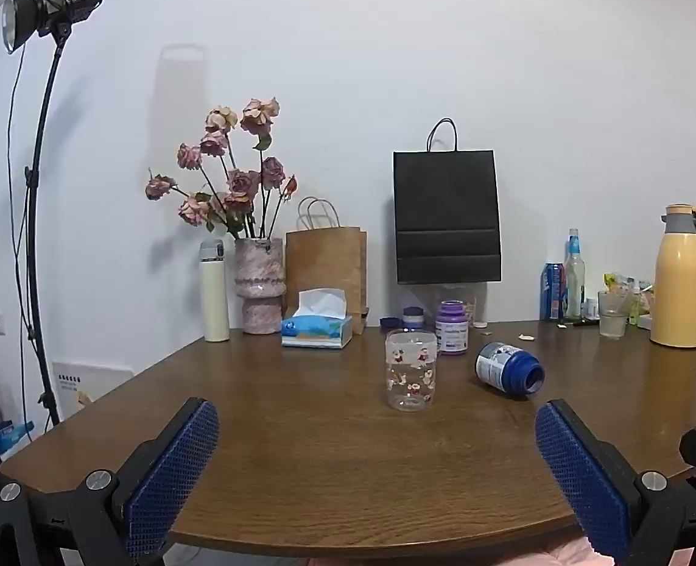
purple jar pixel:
(x=453, y=328)
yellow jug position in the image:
(x=681, y=279)
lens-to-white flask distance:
32.5 inches
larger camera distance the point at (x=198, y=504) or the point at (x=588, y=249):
the point at (x=588, y=249)
